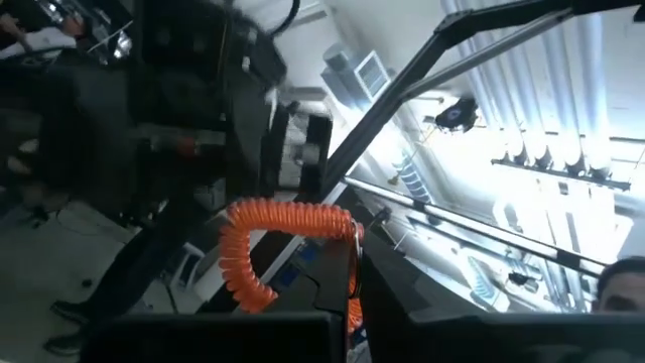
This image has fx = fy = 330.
- the surface at (590, 257) depth from viewpoint (feet): 8
- Euclidean distance the surface at (590, 257) to the surface at (522, 154) (feet): 3
- line length the surface at (392, 263) to the surface at (589, 147) (feet): 8
- direct distance the surface at (398, 129)–the surface at (311, 117) (feet): 11
- measured depth of the surface at (546, 296) (feet): 11
- distance camera to the surface at (522, 154) (feet): 8
